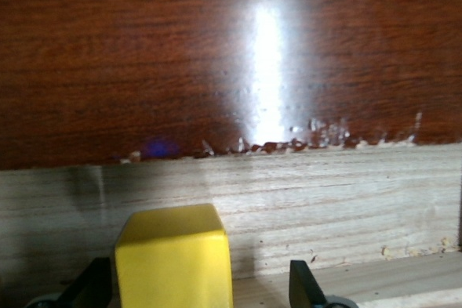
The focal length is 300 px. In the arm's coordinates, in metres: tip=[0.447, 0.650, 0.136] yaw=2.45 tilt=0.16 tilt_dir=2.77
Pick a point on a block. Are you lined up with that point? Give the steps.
Block: pixel (171, 250)
Going straight down, the gripper lands at: (203, 267)
Error right in the picture ≈ -0.016 m
Error up in the picture ≈ 0.023 m
Picture right, in the arm's axes = (cos(yaw), sin(yaw)) = (cos(2.45), sin(2.45)) = (-0.770, 0.638)
Picture up, in the arm's axes = (-sin(yaw), cos(yaw)) = (-0.638, -0.770)
Move = error right · picture right + error up · picture up = -0.016 · (-0.770, 0.638) + 0.023 · (-0.638, -0.770) = (-0.002, -0.028) m
Goal = tip + move = (0.447, 0.650) + (-0.002, -0.028) = (0.445, 0.622) m
Distance to move = √((-0.002)² + (-0.028)²) = 0.028 m
Lined up (within 0.02 m)? 0.028 ≥ 0.02, so no
